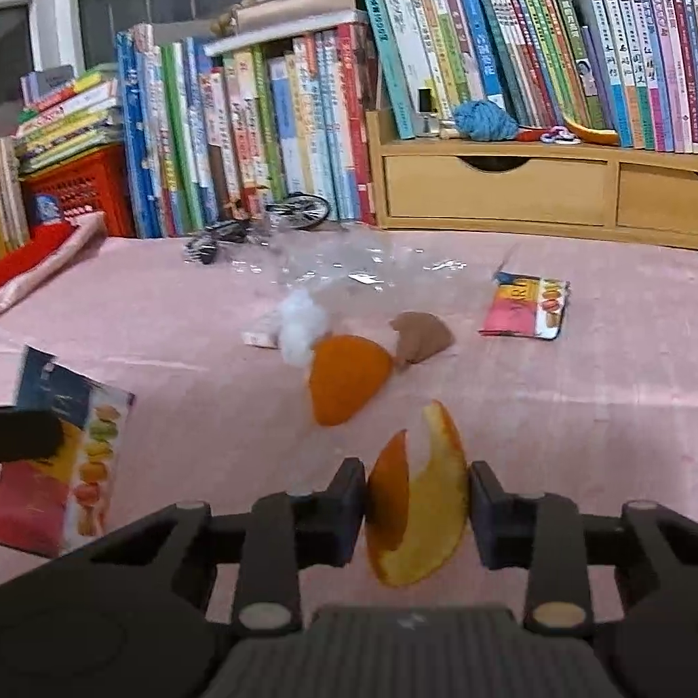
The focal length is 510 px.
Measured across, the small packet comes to 4.9 centimeters.
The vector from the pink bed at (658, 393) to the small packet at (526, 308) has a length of 10.5 centimeters.
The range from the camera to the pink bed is 25.6 centimeters.
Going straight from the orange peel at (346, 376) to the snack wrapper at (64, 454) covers 15.0 centimeters.
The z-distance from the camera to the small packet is 32.3 centimeters.
